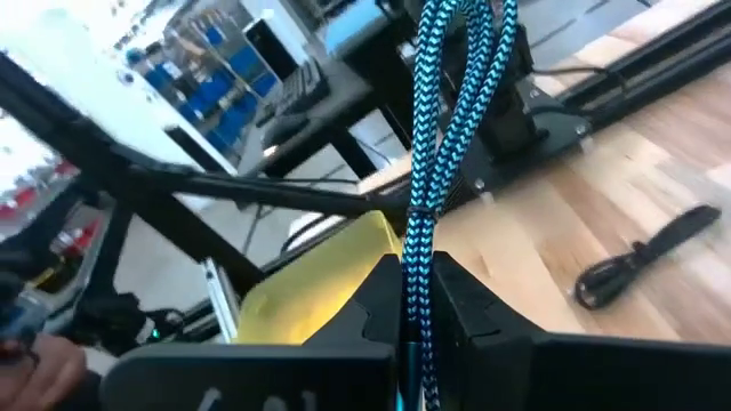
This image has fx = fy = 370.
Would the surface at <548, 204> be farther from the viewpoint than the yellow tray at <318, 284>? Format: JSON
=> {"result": false}
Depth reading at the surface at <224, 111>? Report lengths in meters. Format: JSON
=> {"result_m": 4.228}
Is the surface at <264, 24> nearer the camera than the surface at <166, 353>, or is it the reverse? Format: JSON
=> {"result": "surface at <166, 353>"}
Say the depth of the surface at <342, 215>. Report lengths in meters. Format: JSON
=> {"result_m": 0.408}
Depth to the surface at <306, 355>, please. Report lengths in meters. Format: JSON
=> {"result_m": 0.033}
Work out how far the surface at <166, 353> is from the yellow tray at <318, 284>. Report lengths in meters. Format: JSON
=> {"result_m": 0.378}
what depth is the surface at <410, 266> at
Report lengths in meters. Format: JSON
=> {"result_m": 0.091}
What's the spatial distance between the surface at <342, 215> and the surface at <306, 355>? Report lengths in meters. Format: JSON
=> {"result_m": 0.376}
